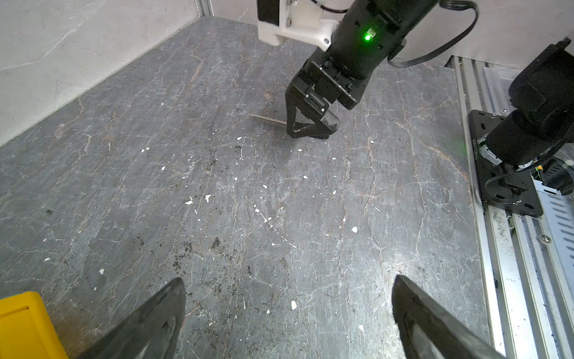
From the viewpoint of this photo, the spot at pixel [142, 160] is 33.9 cm away.
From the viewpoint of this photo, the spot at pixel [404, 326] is 8.7 cm away.
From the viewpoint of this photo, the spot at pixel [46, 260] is 25.4 cm away.
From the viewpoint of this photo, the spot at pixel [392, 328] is 21.8 cm away.
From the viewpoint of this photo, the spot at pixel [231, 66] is 49.7 cm away.
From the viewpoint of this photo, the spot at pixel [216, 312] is 22.5 cm away.
